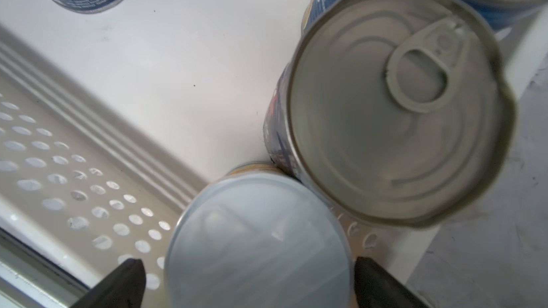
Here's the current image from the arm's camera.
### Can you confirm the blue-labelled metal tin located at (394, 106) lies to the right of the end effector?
Yes

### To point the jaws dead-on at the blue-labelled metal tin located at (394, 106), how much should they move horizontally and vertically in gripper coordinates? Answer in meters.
You'd move 0.046 meters right and 0.065 meters up.

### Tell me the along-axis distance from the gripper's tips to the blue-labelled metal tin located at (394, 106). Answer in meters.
About 0.008 meters.

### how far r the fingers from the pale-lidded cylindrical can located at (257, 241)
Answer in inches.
Distance is 0.7 inches.

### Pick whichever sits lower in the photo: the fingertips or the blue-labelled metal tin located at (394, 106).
In the photo, the fingertips appear lower than the blue-labelled metal tin located at (394, 106).

